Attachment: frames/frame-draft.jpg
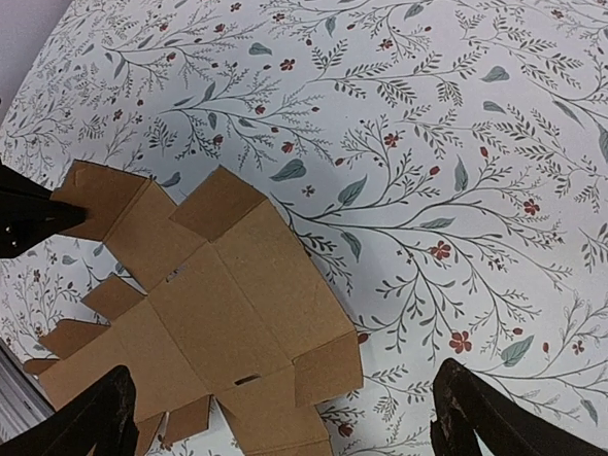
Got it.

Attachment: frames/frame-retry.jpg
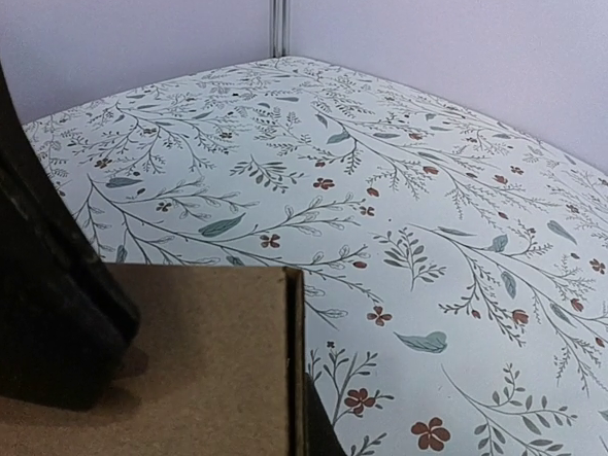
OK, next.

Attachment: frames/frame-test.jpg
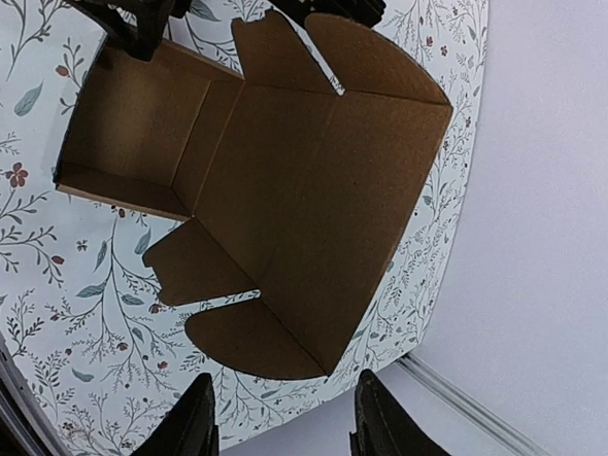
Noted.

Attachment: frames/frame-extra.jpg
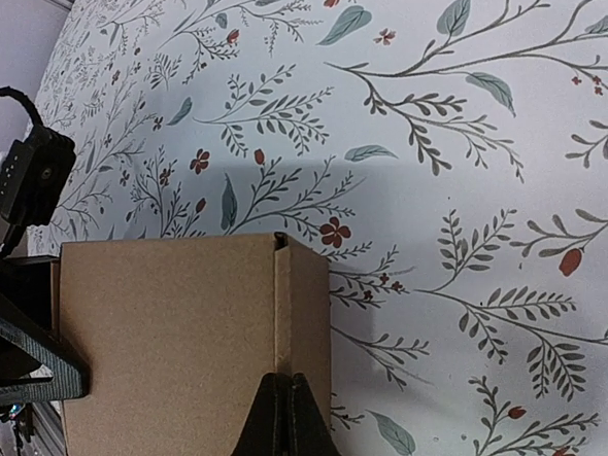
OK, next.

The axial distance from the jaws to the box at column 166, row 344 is 2 centimeters.
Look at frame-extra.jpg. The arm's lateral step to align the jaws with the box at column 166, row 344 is 4 centimeters to the left.
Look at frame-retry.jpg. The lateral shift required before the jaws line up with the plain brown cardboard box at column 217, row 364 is 1 centimeter to the left.
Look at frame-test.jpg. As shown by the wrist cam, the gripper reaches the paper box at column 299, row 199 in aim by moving up.
